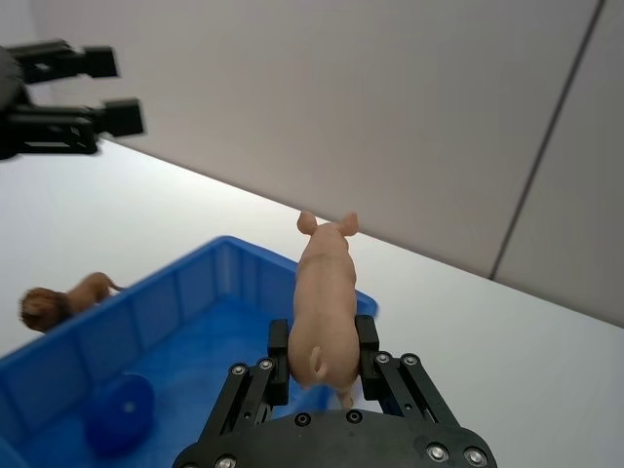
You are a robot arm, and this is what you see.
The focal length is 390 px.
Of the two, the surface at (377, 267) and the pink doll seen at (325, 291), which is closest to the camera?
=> The nearer one is the pink doll seen at (325, 291).
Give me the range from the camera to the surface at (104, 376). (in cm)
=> Looks like 31 centimeters.
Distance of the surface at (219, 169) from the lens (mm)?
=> The surface at (219, 169) sits about 669 millimeters away.
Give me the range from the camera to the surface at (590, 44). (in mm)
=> Estimated at 355 millimeters.
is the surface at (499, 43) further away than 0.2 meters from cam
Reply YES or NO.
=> YES
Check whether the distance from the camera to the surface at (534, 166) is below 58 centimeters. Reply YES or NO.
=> YES
